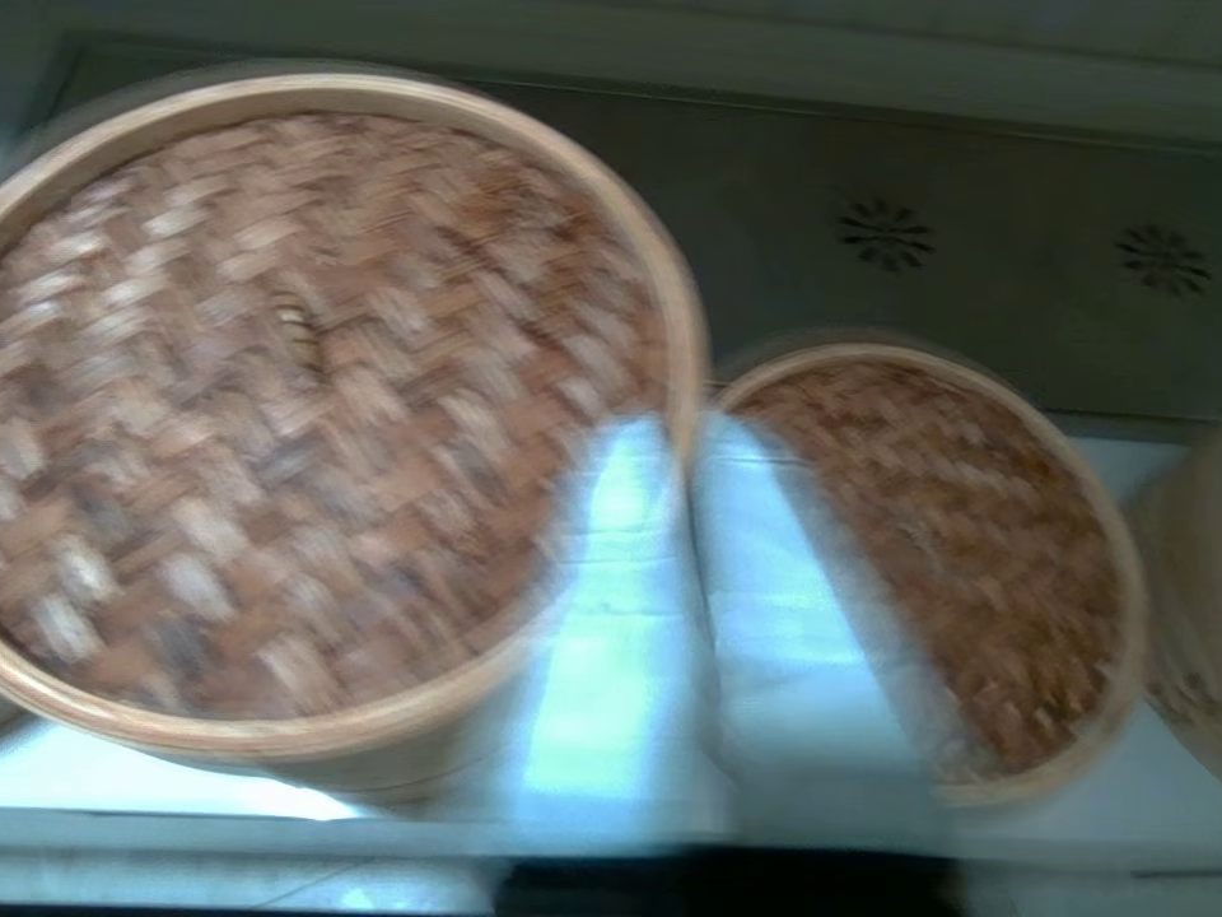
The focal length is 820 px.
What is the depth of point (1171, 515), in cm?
52.2
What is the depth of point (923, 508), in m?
0.48
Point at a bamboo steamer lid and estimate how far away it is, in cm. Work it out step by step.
Pixel: (965, 494)
Endpoints: (852, 343), (1092, 759)
Apparent span = √((1092 - 852)² + (759 - 343)²) = 480 px
True span ≈ 27.4 cm
Depth = focal length × true span / apparent span = 820 × 27.4 / 480 = 46.8 cm
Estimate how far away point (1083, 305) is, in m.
0.69
